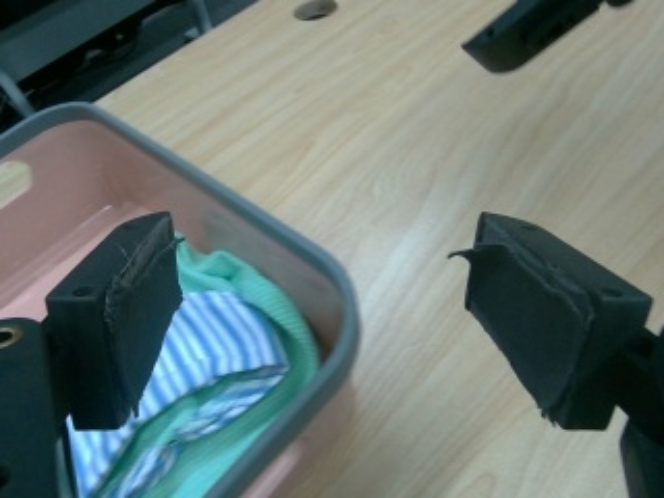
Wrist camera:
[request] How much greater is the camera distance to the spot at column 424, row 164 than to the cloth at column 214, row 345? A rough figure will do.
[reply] 110 mm
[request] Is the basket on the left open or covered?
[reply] It is open at the top, with no lid on it.
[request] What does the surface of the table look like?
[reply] It has a light wood-grain pattern.
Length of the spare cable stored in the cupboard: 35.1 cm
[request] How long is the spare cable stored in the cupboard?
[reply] The spare cable is 35.1 cm long.
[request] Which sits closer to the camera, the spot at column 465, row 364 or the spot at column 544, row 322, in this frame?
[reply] the spot at column 544, row 322
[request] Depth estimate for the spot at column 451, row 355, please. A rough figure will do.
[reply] 240 mm
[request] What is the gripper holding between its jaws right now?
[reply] Nothing, it's empty
